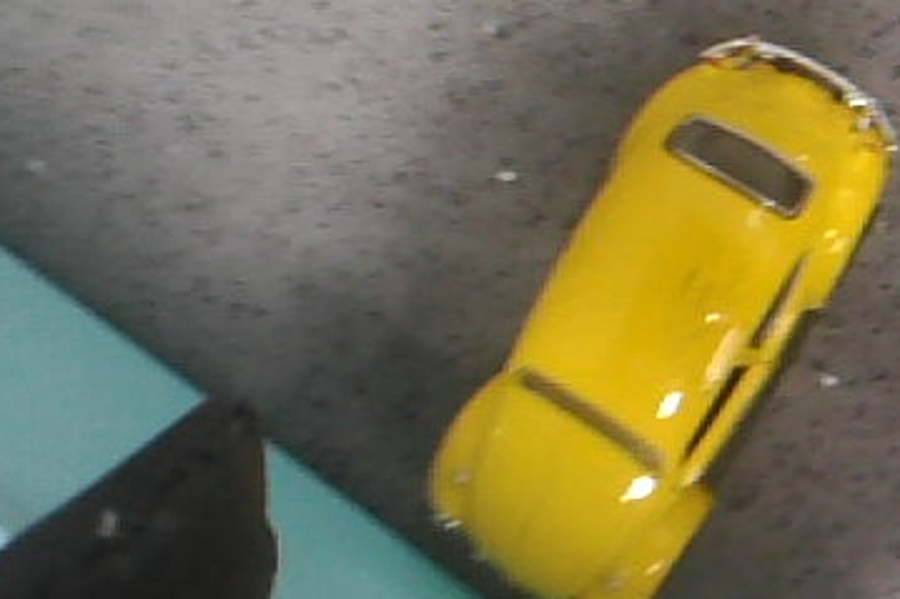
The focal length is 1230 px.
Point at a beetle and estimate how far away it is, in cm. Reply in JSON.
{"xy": [663, 327], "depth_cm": 19.7}
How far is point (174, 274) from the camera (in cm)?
25.7
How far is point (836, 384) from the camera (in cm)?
22.9
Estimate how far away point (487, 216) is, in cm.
24.5
